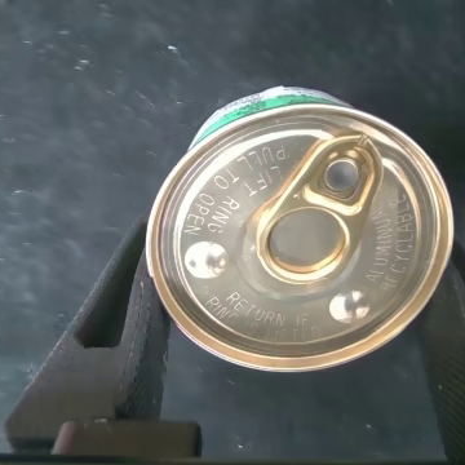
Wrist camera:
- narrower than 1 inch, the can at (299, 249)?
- nope
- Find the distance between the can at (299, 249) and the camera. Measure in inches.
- 3.8 inches
